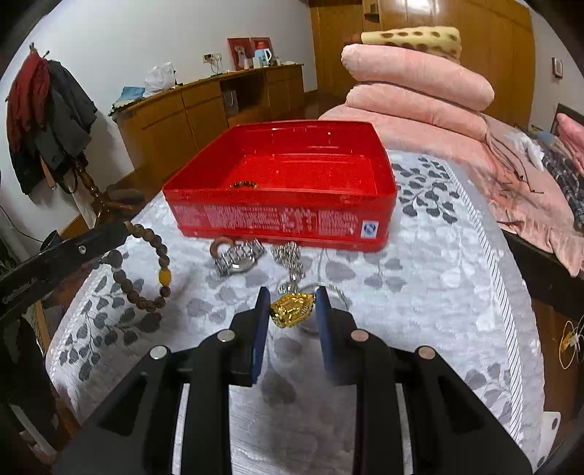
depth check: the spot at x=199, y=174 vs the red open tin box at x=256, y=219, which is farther The spot at x=199, y=174 is the farther one.
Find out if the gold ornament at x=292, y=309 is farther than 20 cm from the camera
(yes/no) no
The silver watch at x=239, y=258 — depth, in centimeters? 21.1 cm from the camera.
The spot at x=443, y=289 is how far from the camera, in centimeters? The spot at x=443, y=289 sits about 17.2 cm away.
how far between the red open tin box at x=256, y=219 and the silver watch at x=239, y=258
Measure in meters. That's roughly 0.040 m.
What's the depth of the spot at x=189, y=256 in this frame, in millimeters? It's 233 mm away.
